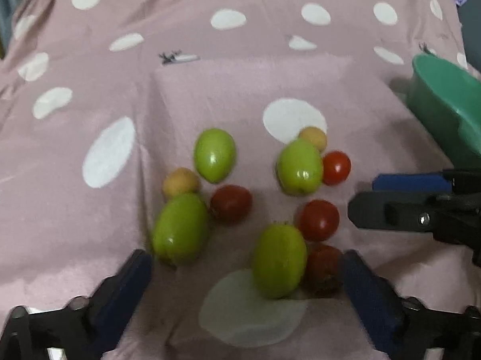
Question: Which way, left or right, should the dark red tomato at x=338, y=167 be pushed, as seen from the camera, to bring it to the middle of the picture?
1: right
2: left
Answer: 2

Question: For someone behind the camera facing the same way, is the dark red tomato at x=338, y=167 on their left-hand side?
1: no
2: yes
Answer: 1

